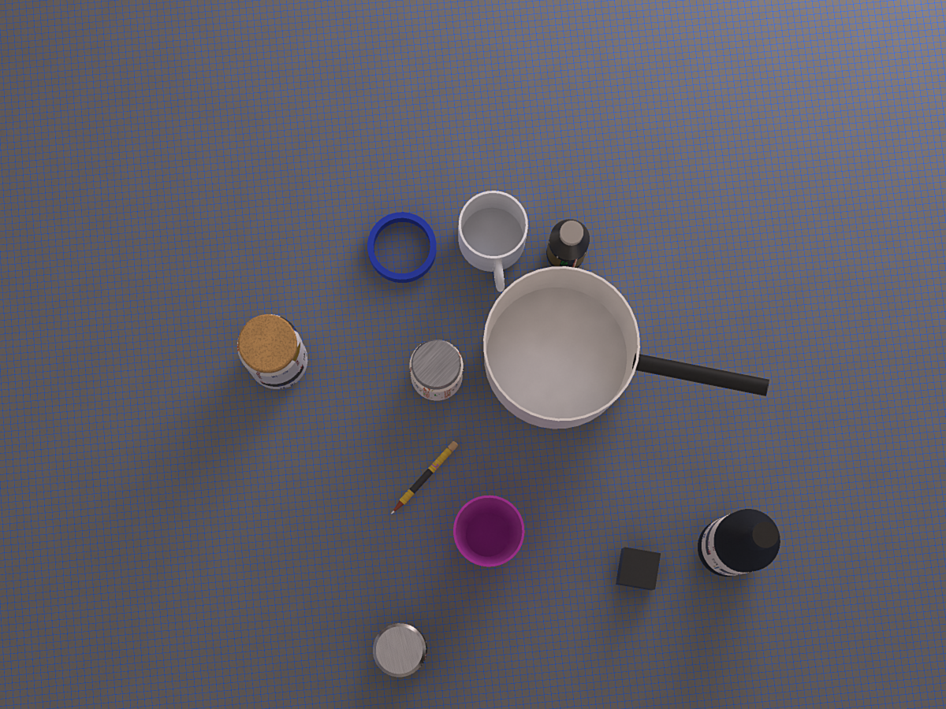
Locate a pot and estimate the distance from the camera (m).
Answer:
[575, 350], 2.419 m

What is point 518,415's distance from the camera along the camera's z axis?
7.812 ft

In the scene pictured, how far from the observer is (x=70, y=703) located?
2.34 metres

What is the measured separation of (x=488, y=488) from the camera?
239.3 cm

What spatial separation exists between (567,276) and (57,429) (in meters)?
0.70

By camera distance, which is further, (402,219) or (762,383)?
(402,219)

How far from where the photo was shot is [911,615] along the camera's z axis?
237.4 centimetres

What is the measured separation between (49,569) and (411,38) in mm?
865

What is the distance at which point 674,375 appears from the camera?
7.540ft

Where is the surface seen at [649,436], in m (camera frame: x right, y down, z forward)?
(0.234, 0.108, 2.406)

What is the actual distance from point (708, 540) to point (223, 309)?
71.1 centimetres

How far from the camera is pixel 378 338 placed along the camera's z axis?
242.2 cm

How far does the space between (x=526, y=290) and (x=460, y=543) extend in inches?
13.78

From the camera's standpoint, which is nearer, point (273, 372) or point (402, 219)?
point (273, 372)

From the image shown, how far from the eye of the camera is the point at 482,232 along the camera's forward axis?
2.44 m

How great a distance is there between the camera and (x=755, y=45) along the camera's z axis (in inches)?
98.09

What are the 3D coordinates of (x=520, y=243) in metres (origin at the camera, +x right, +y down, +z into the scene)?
(0.062, -0.144, 2.356)

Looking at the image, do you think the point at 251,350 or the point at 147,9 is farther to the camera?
the point at 147,9

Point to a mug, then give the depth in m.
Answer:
(493,232), 2.442 m
